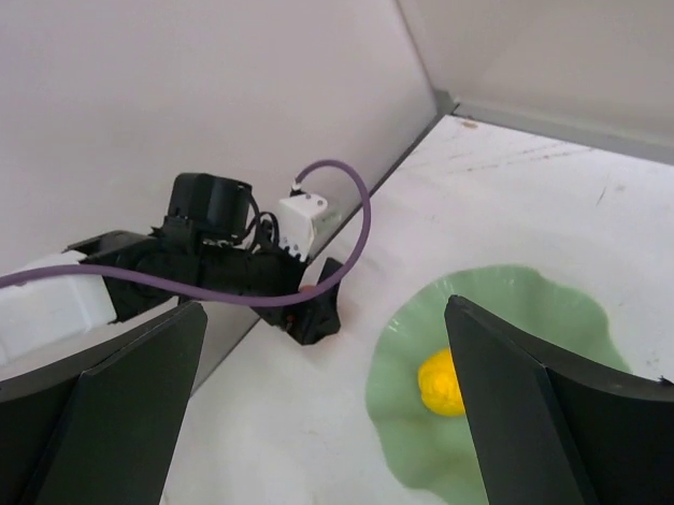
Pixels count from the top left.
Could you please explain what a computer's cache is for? A cache keeps frequently used data close at hand so that the computer can get to it more quickly.
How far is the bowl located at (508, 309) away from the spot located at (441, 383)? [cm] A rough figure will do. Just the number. 10
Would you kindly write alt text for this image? A wrist camera view of two dark gripper fingers over a white surface, with a yellow object on a wavy green dish and a black robotic device with a purple cable nearby.
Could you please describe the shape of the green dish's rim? The rim is wavy and scalloped, roughly round overall.
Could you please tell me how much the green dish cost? Sorry, the photo can't show its price.
